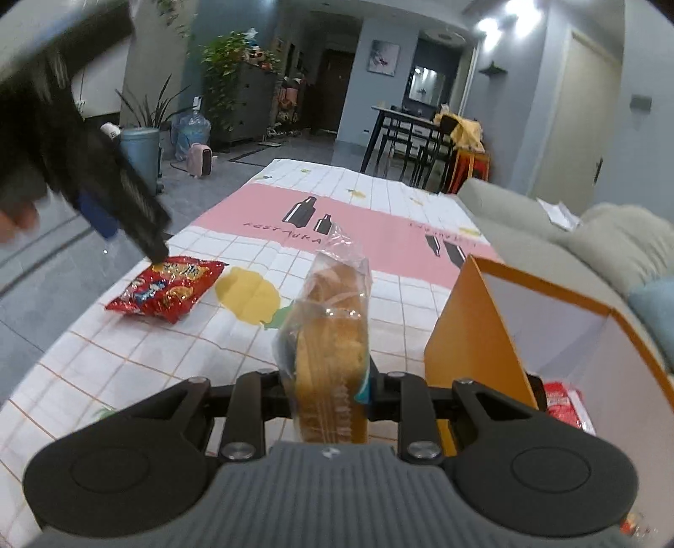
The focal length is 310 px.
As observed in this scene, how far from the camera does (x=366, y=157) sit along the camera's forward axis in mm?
3246

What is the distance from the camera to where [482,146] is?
280.0 centimetres

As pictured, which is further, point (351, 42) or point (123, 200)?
point (351, 42)

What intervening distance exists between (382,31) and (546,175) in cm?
362.6

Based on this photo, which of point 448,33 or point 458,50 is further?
point 458,50

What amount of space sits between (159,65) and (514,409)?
2.56 m

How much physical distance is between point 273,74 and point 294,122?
1.71 m

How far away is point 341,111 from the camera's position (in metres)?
4.76

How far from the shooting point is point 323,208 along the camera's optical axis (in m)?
0.60

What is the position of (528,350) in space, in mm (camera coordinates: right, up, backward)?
(223, -73, -298)

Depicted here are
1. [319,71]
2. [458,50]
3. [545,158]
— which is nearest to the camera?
[545,158]

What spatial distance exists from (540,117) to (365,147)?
3.11 m

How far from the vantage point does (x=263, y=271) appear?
1.186 feet

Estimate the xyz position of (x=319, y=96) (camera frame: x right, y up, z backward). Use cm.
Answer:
(-18.2, 328.8, -483.2)

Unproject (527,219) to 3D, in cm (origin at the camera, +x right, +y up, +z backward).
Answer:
(71.8, 23.8, -97.0)

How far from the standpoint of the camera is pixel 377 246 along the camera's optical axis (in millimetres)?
490

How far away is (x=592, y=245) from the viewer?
2.432 ft

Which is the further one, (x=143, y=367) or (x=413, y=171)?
(x=413, y=171)

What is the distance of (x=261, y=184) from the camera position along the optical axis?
0.66 m

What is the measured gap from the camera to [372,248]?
0.48 metres

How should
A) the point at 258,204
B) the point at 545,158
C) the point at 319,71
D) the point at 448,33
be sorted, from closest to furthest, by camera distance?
the point at 258,204, the point at 545,158, the point at 448,33, the point at 319,71

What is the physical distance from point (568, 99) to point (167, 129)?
3385 mm

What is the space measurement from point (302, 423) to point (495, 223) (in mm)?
971
